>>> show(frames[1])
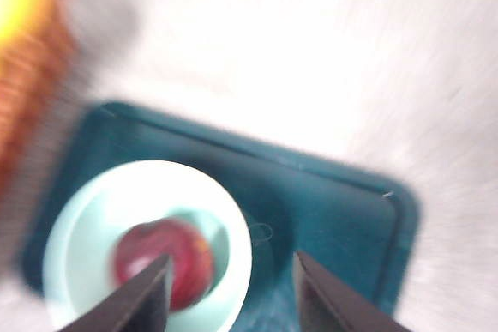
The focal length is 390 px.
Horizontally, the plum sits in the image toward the left.
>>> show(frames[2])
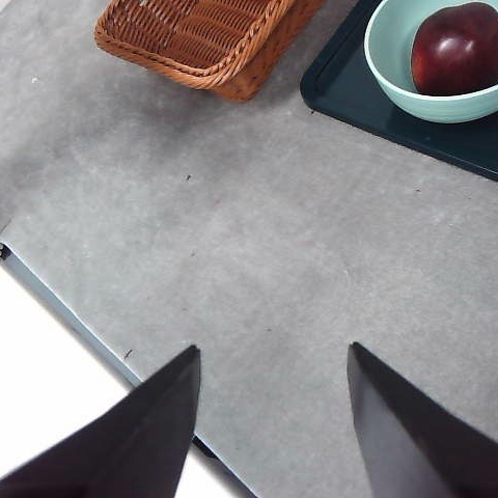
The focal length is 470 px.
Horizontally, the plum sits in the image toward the right.
